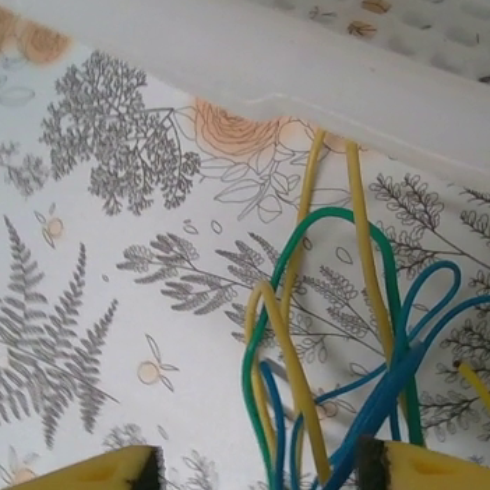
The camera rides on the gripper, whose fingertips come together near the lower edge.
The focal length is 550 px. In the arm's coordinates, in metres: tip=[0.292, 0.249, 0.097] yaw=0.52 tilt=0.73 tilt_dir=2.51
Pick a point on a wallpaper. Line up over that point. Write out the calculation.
Wallpaper: pixel (46, 229)
Where the gripper would land: (352, 428)
Offset right in the image: about -0.121 m
Offset up in the image: about 0.077 m
Image right, in the arm's axes = (cos(yaw), sin(yaw)) = (cos(0.52), sin(0.52)) = (0.868, 0.497)
Image up, in the arm's axes = (-sin(yaw), cos(yaw)) = (-0.497, 0.868)
Move = offset right * image right + offset up * image up = -0.121 * (0.868, 0.497) + 0.077 * (-0.497, 0.868) = (-0.143, 0.007) m
New position = tip + move = (0.292, 0.249) + (-0.143, 0.007) = (0.149, 0.256) m
Length of the move = sqrt((-0.143)^2 + 0.007^2) = 0.143 m
Lined up before moving (within 0.02 m)? 0.143 >= 0.02, so no
